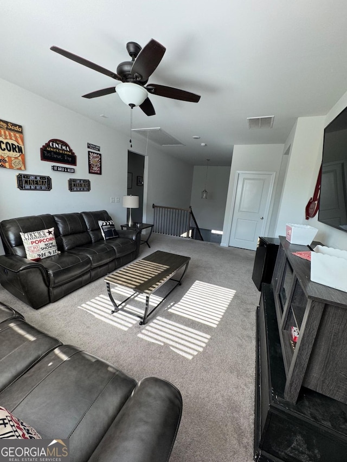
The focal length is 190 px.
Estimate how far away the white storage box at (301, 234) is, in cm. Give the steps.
Opposite edges: (285, 228), (317, 232)
Actual size ≈ 28.0 cm
Apparent size = sqrt((317 - 285)^2 + (232 - 228)^2) = 32 px
Distance from the camera = focal length * actual size / apparent size = 190 * 28.0 / 32 = 166.2 cm
